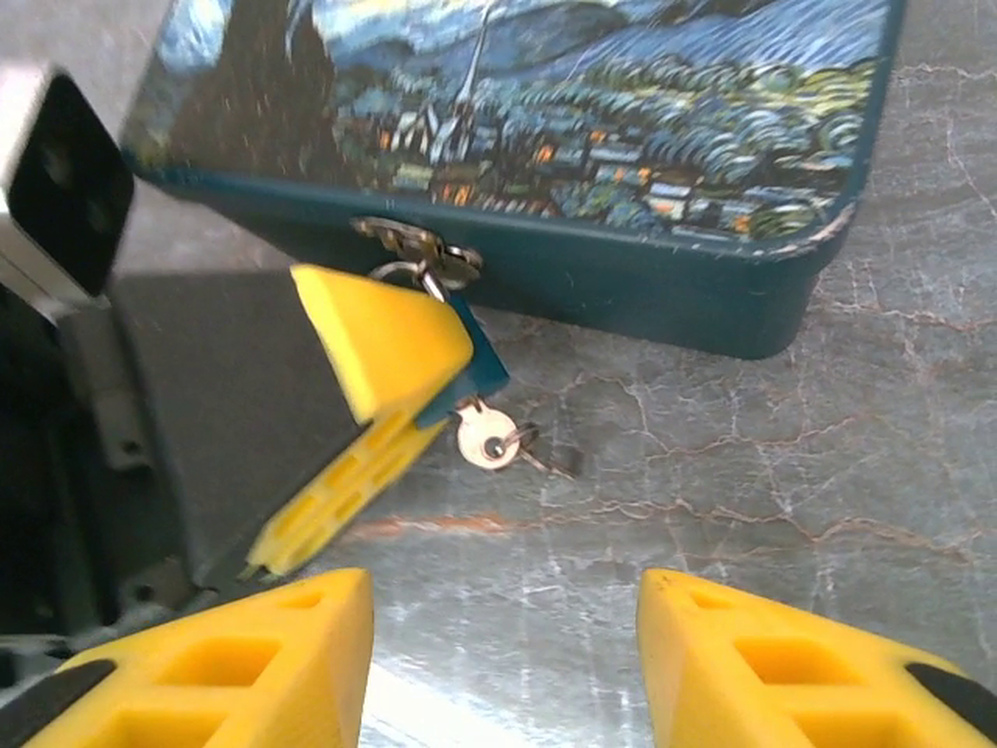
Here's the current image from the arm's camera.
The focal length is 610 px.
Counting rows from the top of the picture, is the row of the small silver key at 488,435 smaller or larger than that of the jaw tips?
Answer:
smaller
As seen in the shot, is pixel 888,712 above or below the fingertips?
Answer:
below
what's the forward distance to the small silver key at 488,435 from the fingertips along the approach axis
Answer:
5.3 centimeters
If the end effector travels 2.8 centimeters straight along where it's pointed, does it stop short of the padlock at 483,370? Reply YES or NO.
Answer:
YES
